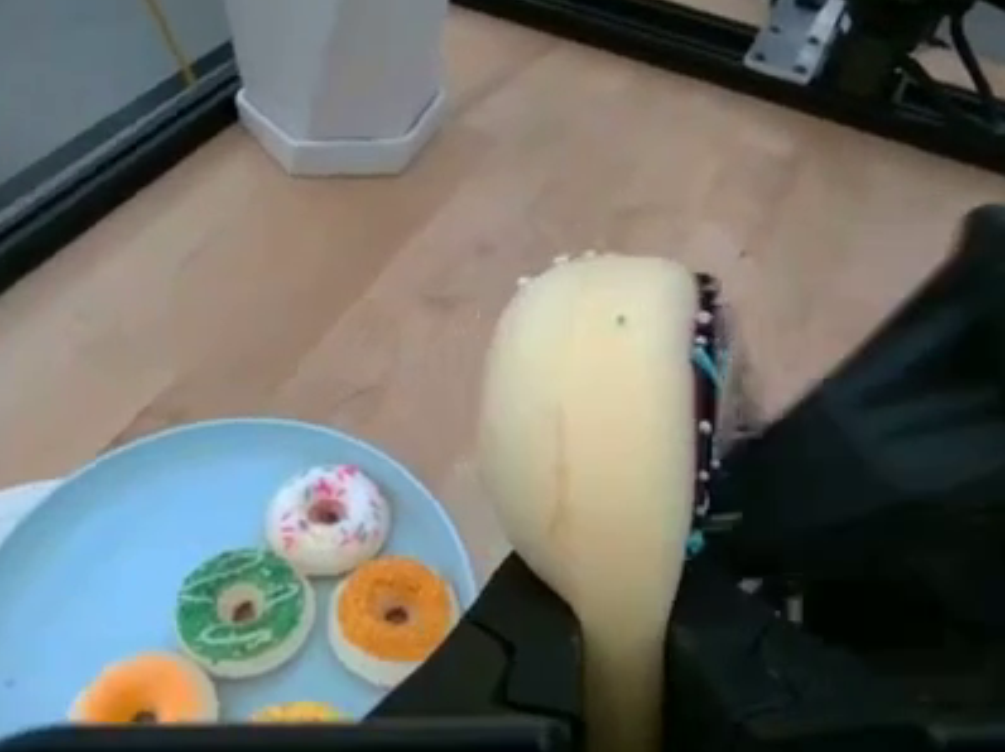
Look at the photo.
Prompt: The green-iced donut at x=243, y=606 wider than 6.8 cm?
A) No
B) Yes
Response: A

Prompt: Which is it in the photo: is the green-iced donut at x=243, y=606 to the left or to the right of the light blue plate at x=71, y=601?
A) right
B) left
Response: A

